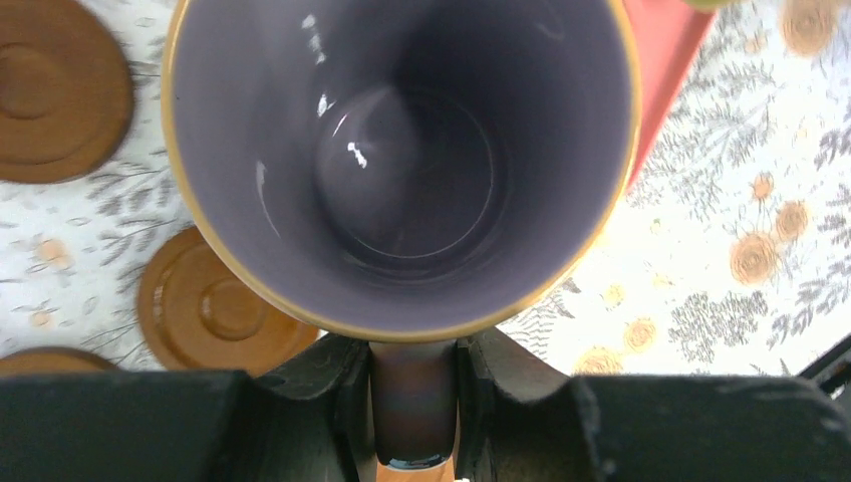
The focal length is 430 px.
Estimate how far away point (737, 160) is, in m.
0.312
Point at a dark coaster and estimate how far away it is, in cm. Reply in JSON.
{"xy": [51, 358], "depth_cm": 25.3}
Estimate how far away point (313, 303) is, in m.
0.081
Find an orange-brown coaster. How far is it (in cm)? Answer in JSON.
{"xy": [66, 82], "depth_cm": 23.7}
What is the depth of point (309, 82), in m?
0.129
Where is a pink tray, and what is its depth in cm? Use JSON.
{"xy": [668, 27], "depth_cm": 28.8}
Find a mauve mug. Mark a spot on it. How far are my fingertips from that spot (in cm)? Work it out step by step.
Where the fingertips would meet: at (421, 300), depth ≈ 14.9 cm
Mauve mug: at (399, 133), depth ≈ 15.8 cm
Ahead = object depth - fingertip depth = 15.8 - 14.9 = 0.9 cm
Right of the fingertips ≈ -0.8 cm
Down from the fingertips ≈ -6.0 cm
Distance = sqrt(ahead^2 + right^2 + down^2) = sqrt(0.9^2 + (-0.8)^2 + (-6.0)^2) = 6.1 cm
